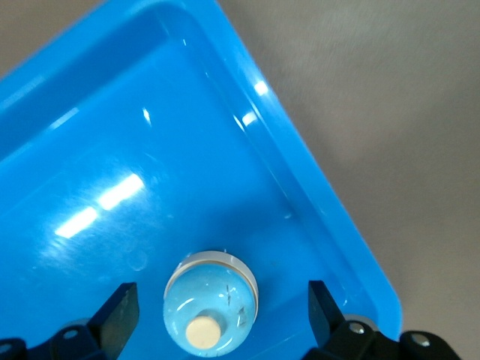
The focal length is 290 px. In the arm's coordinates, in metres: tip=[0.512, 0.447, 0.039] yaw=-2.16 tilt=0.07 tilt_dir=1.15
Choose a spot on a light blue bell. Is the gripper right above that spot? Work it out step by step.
Light blue bell: pixel (210, 309)
Spot straight below the gripper: (226, 272)
Gap right in the image ≈ -0.008 m
Gap up in the image ≈ -0.016 m
Image right, in the arm's axes = (cos(yaw), sin(yaw)) = (cos(-2.16), sin(-2.16)) = (-0.556, -0.831)
Image up, in the arm's axes = (-sin(yaw), cos(yaw)) = (0.831, -0.556)
Move = gap right × image right + gap up × image up = -0.008 × (-0.556, -0.831) + (-0.016) × (0.831, -0.556) = (-0.009, 0.016) m
Target = tip + move = (0.512, 0.447) + (-0.009, 0.016) = (0.503, 0.463) m
Length of the move = √((-0.009)² + 0.016²) = 0.018 m
Lined up (within 0.02 m)? 0.018 < 0.02, so yes
